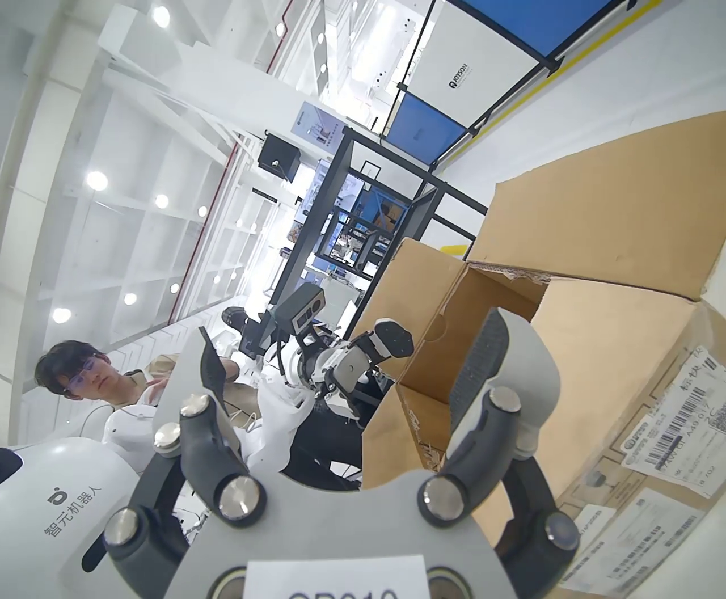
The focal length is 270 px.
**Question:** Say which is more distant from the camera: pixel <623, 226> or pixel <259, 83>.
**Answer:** Pixel <259, 83>.

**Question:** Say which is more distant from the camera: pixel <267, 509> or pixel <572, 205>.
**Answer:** Pixel <572, 205>.

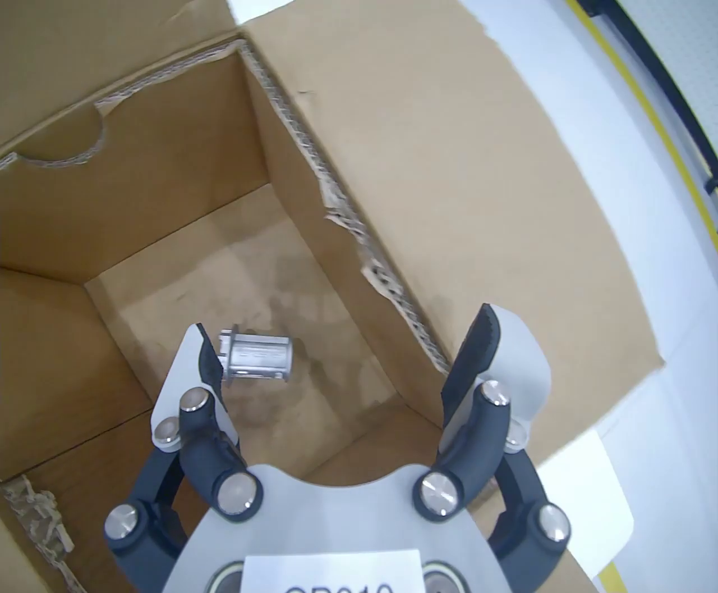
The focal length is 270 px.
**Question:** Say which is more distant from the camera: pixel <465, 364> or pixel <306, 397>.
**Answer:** Pixel <306, 397>.

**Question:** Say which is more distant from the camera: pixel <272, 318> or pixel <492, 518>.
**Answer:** Pixel <272, 318>.

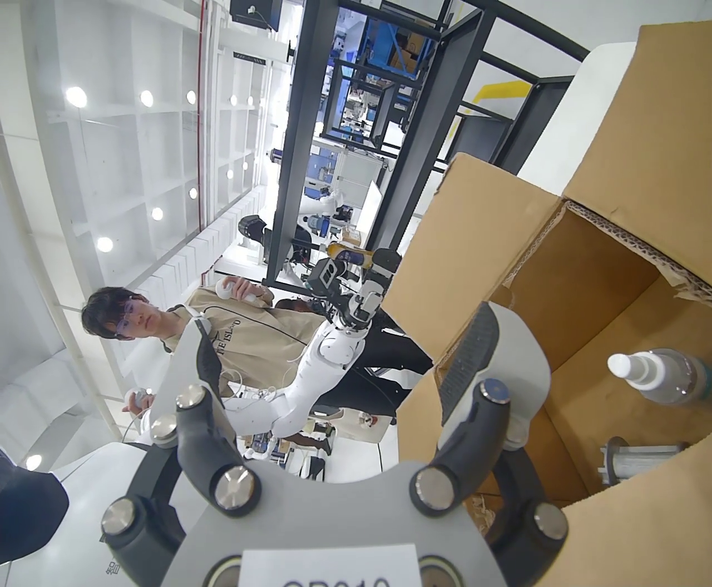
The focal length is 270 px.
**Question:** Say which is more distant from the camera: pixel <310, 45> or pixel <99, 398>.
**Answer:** Pixel <99, 398>.

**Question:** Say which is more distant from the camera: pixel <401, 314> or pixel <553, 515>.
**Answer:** Pixel <401, 314>.

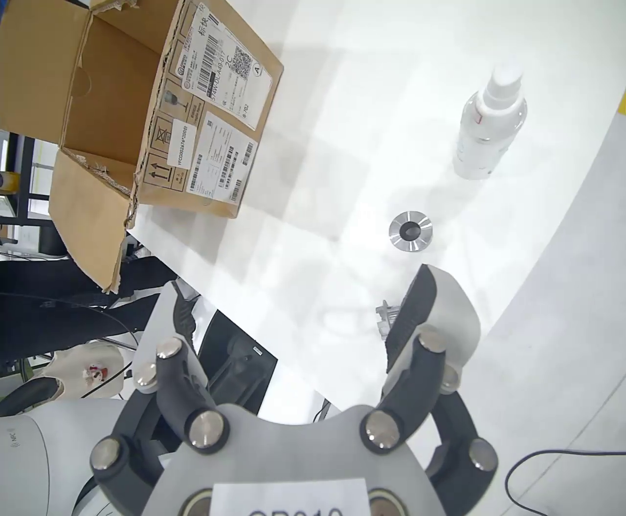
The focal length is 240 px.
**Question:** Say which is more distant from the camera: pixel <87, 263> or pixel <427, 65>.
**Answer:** Pixel <87, 263>.

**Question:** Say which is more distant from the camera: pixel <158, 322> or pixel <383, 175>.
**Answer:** Pixel <383, 175>.

